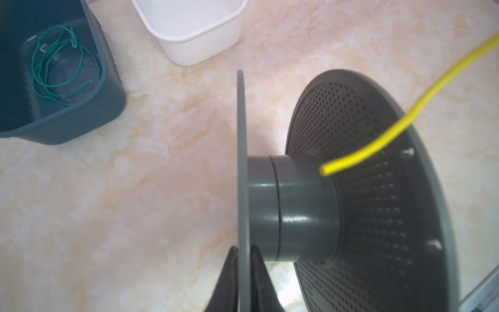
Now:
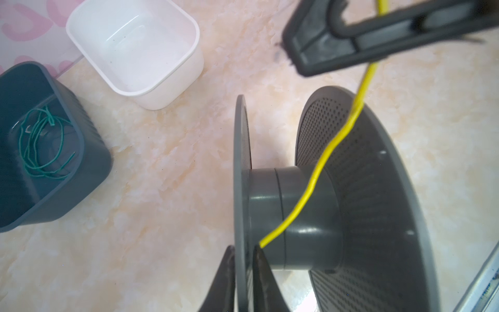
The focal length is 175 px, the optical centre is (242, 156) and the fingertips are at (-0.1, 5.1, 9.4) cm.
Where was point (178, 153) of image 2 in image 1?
[195, 114]
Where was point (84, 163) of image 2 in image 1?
[101, 93]
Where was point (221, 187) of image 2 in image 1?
[232, 158]
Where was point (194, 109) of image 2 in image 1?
[221, 76]
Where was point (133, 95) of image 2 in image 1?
[167, 39]
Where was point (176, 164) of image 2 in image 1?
[191, 124]
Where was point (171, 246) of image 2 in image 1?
[169, 202]
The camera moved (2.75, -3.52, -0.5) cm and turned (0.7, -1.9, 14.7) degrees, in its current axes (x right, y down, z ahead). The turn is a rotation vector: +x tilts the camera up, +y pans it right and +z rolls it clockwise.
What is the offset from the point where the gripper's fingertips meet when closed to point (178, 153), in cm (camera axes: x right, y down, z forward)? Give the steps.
In image 1: (195, 114)
Lens distortion: small, but non-square pixels can throw off triangulation
Estimated depth ≈ 29.4 cm
Right of the camera = (x - centre x) * depth / focal length = (178 - 242) * 29.4 / 175 = -10.8 cm
Down from the camera = (y - centre y) * depth / focal length = (153 - 156) * 29.4 / 175 = -0.5 cm
From the fingertips = (right, down, depth) - fingertips = (-10.8, -0.5, 29.4) - (-0.1, 5.1, 9.4) = (-10.7, -5.6, 20.0) cm
Between the fingers? no
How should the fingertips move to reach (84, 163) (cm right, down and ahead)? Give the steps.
In image 1: (101, 93)
Lens distortion: small, but non-square pixels can throw off triangulation
Estimated depth ≈ 23.9 cm
Right of the camera = (x - centre x) * depth / focal length = (84 - 242) * 23.9 / 175 = -21.6 cm
Down from the camera = (y - centre y) * depth / focal length = (163 - 156) * 23.9 / 175 = 1.0 cm
From the fingertips = (right, down, depth) - fingertips = (-21.6, 1.0, 23.9) - (-0.1, 5.1, 9.4) = (-21.5, -4.1, 14.5) cm
Between the fingers? no
